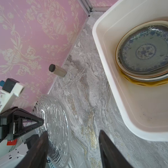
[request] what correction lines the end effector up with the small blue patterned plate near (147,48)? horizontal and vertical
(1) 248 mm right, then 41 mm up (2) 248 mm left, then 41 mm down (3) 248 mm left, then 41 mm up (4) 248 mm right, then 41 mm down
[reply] 1
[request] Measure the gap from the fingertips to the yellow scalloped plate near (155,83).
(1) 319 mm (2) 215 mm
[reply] 1
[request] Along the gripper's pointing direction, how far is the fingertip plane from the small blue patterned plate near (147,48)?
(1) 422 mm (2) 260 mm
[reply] 2
